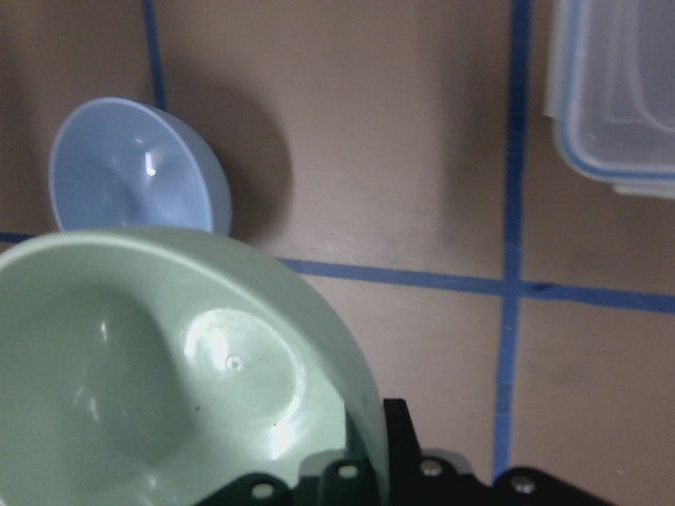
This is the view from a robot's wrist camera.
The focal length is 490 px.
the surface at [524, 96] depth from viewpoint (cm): 26
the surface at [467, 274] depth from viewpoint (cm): 30
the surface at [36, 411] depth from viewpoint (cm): 17
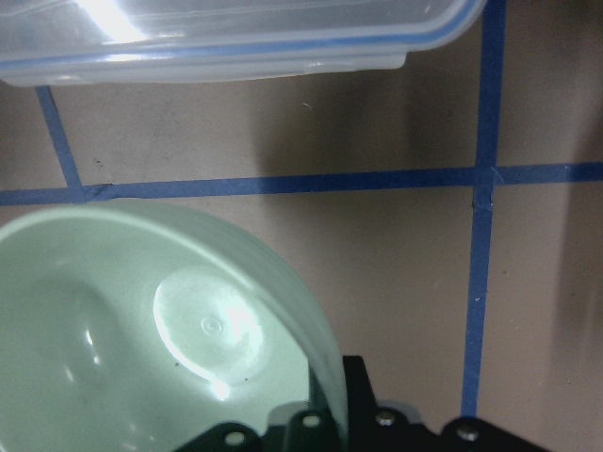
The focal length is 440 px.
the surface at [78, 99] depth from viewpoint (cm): 25
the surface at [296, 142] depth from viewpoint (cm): 24
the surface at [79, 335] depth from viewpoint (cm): 18
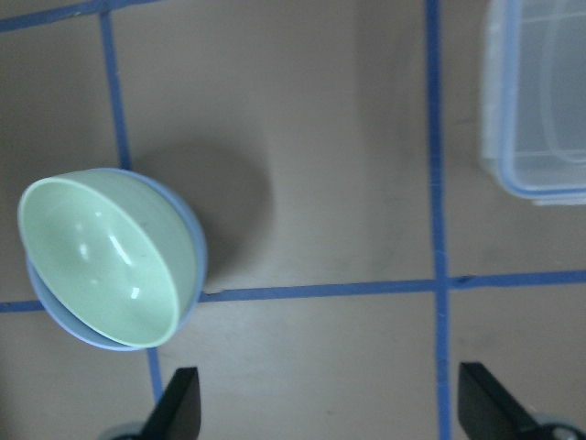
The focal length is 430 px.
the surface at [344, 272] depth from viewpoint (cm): 34
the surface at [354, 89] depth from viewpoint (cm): 31
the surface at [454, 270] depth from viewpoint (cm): 32
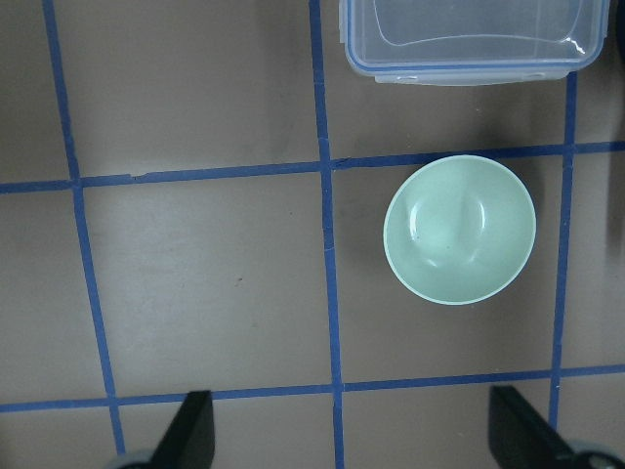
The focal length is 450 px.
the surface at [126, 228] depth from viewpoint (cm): 46
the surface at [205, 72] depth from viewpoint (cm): 43
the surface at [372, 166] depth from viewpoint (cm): 45
